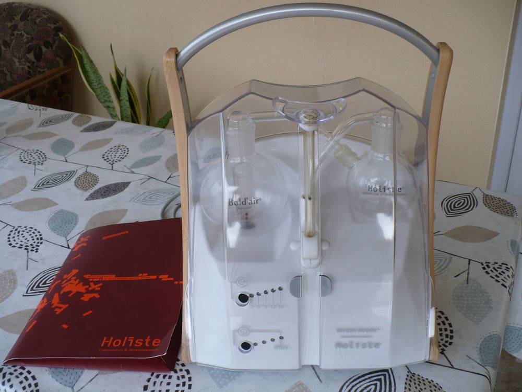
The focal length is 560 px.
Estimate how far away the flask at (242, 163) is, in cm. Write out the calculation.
Opposite edges: (243, 111), (243, 229)
Real size ~ 13.9 cm
Size in pixels = 229 - 111 = 118 px
Depth = focal length * real size / size in pixels = 560 * 13.9 / 118 = 66.0 cm
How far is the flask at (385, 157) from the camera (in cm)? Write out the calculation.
Opposite edges: (373, 117), (392, 216)
Real size ~ 11.6 cm
Size in pixels = sqrt((392 - 373)**2 + (216 - 117)**2) = 101 px
Depth = focal length * real size / size in pixels = 560 * 11.6 / 101 = 64.3 cm
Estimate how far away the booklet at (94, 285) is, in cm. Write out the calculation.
Opposite edges: (7, 354), (178, 353)
Real size ~ 25.4 cm
Size in pixels = sqrt((178 - 7)**2 + (354 - 353)**2) = 171 px
Depth = focal length * real size / size in pixels = 560 * 25.4 / 171 = 83.2 cm
